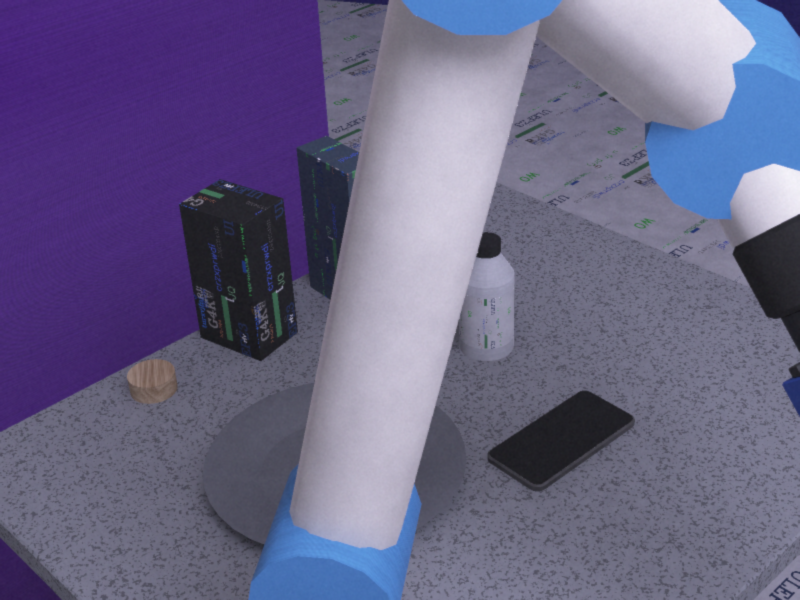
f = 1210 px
distance from camera to the phone at pixel column 560, row 440 ... 1129 mm.
distance between the cylinder at pixel column 152, row 381 and pixel column 738, row 293 ... 640 mm.
depth at pixel column 205, row 467 ... 1108 mm.
distance camera to pixel column 455, row 454 ... 1110 mm.
